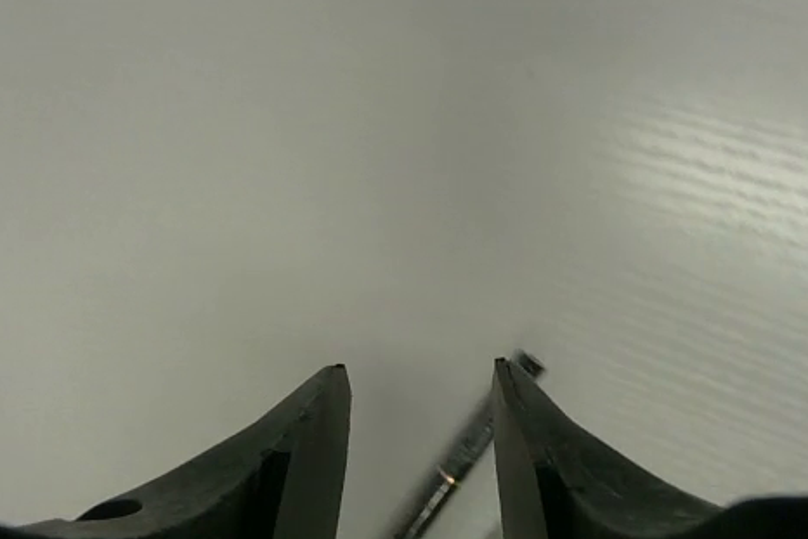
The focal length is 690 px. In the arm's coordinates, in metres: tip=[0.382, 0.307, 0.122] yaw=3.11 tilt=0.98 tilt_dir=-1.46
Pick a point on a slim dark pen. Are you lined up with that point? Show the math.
Slim dark pen: pixel (477, 435)
Where the gripper would land if lowered straight down: (482, 368)
Gap right in the picture ≈ -0.002 m
Gap up in the picture ≈ -0.022 m
Picture right, in the arm's axes = (cos(yaw), sin(yaw)) = (cos(3.11), sin(3.11)) = (-1.000, 0.032)
Picture up, in the arm's axes = (-sin(yaw), cos(yaw)) = (-0.032, -1.000)
Move = gap right × picture right + gap up × picture up = -0.002 × (-1.000, 0.032) + (-0.022) × (-0.032, -1.000) = (0.003, 0.022) m
Goal = tip + move = (0.382, 0.307) + (0.003, 0.022) = (0.385, 0.329) m
Length of the move = √(0.003² + 0.022²) = 0.022 m
Lined up (within 0.02 m)? 0.022 ≥ 0.02, so no
